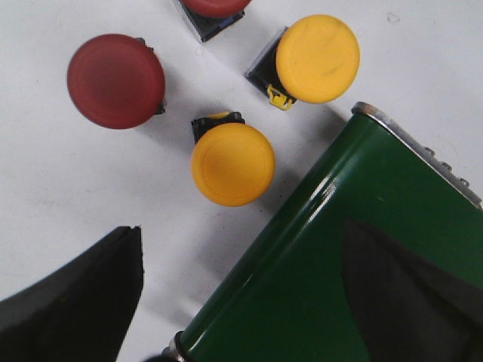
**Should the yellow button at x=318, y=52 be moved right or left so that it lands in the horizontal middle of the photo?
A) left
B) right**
A) left

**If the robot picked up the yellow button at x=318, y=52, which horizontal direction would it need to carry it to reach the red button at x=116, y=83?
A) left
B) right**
A) left

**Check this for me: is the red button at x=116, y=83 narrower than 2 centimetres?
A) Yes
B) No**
B) No

